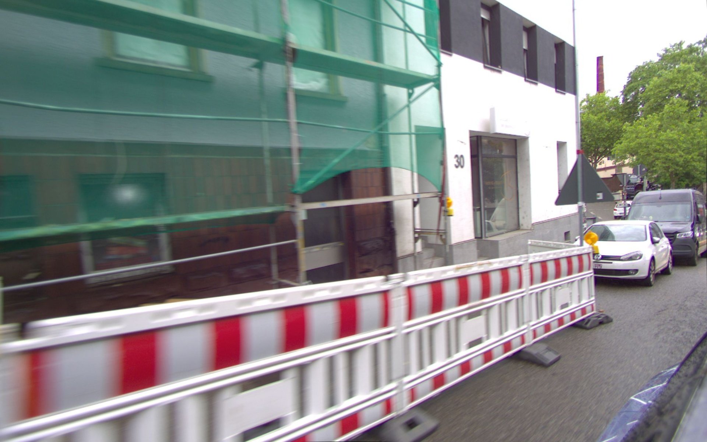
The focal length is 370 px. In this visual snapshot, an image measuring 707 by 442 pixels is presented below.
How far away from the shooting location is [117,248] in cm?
449

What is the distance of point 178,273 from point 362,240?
10.1ft

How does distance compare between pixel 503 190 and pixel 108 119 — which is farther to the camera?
pixel 503 190

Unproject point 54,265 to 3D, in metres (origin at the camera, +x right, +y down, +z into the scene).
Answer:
(-3.02, 0.48, 3.75)

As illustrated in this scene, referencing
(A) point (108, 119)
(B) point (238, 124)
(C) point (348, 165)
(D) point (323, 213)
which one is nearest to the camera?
(A) point (108, 119)

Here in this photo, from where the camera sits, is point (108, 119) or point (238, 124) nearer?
point (108, 119)

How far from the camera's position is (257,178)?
507 centimetres

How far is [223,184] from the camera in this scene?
4.73 meters

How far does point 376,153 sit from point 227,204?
2.25 metres

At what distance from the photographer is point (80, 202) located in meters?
3.78

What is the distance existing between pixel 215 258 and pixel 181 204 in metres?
0.87

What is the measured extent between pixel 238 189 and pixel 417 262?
379cm

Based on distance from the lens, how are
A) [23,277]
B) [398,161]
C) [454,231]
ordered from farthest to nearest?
[454,231] → [398,161] → [23,277]

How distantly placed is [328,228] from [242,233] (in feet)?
8.76

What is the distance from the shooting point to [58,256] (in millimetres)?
3780

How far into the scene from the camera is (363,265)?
6552mm

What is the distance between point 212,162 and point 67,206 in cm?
156

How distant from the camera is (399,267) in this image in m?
7.02

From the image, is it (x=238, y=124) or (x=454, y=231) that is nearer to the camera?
(x=238, y=124)

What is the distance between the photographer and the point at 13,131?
356cm

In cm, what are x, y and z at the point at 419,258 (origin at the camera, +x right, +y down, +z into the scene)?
(145, 81, 746)

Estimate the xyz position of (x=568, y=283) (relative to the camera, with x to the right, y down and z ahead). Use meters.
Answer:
(5.25, 1.53, 8.74)

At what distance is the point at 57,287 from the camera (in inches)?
149
